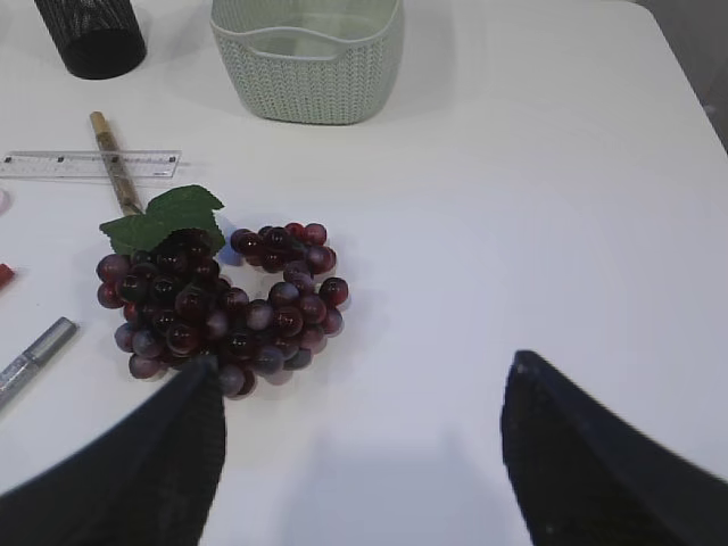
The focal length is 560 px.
> Is the ruler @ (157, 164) left or right of the gripper, and by how much in millimetres? Answer in a sentence.
The horizontal offset in the image from the tool tip to the ruler is 162 millimetres to the left.
> Quick one: depth of the ruler in millimetres? Answer in a sentence.
As far as I can tell, the ruler is 465 millimetres from the camera.
